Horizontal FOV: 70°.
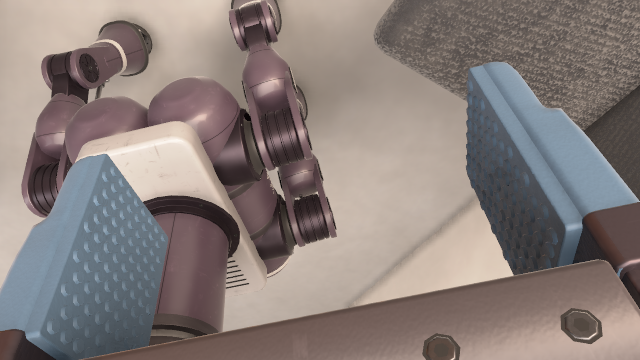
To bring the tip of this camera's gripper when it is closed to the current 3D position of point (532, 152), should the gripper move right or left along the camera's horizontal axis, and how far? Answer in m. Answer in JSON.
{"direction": "right", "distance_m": 0.047}

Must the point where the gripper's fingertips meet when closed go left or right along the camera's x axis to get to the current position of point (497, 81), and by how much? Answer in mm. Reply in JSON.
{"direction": "right", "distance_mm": 47}

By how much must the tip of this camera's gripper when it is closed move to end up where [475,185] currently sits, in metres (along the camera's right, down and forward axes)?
(0.050, 0.006, 0.001)

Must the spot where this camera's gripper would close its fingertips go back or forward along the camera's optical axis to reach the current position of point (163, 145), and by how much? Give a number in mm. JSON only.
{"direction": "forward", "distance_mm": 537}

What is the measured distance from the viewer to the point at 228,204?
0.791 m

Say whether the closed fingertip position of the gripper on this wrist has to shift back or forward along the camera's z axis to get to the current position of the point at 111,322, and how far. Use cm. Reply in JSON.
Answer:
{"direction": "back", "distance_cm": 2.4}

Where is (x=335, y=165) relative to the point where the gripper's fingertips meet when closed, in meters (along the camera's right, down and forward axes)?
(0.058, -0.044, 1.410)

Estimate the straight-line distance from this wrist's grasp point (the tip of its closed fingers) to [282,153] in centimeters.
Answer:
63.7

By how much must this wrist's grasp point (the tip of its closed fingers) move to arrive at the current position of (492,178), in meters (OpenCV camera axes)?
(0.048, 0.004, -0.018)

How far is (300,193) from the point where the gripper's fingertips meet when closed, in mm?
862

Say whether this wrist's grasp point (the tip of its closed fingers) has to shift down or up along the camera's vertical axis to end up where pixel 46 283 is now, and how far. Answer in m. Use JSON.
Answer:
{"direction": "down", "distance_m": 0.026}

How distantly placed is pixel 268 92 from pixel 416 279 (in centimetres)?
127.8

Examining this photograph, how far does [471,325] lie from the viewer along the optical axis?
0.061 m

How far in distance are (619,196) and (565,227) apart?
1.1cm

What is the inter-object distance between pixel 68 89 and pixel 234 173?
38.3 centimetres

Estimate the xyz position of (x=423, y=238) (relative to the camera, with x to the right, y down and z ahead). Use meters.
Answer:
(0.417, 0.236, 1.862)

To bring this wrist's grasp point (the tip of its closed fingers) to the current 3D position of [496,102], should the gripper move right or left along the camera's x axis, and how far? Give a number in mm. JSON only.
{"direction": "right", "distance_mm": 45}

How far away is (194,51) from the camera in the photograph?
121.3cm

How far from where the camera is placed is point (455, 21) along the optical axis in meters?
0.658

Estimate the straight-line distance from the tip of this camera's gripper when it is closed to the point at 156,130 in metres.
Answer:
0.603
